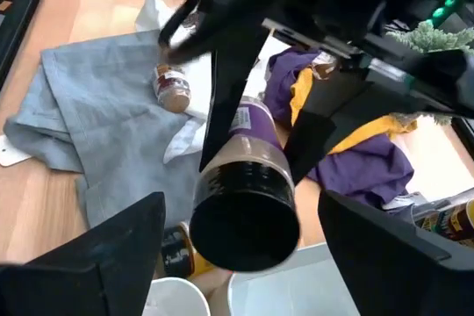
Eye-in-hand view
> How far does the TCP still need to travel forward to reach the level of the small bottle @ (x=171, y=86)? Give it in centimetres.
~23.7 centimetres
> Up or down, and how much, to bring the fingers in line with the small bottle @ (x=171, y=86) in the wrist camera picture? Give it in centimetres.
Up 1.7 centimetres
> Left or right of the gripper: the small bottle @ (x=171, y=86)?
Left
